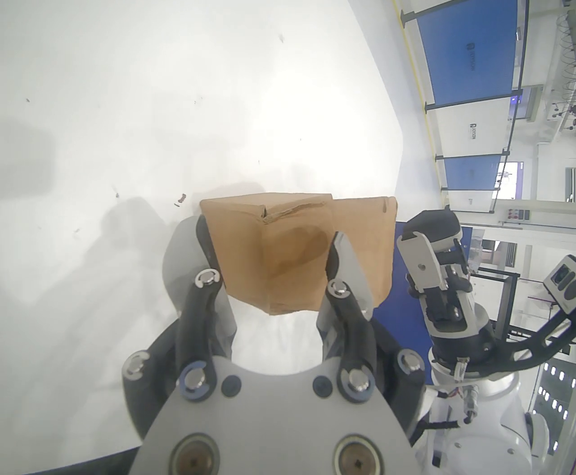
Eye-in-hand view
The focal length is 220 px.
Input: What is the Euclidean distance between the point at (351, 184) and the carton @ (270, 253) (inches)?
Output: 12.2 inches
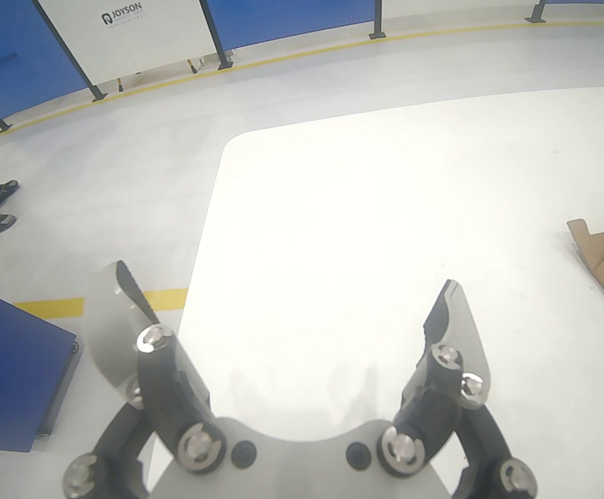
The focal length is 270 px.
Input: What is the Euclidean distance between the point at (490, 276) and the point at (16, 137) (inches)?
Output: 166.5 inches
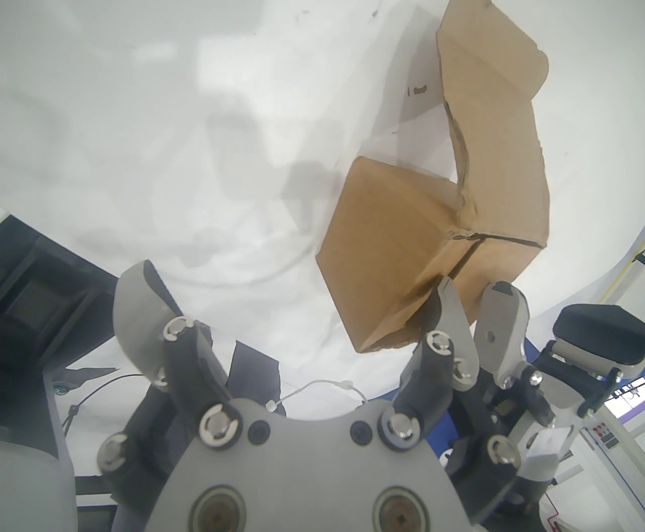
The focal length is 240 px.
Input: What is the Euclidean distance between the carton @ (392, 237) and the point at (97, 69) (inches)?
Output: 5.6 inches
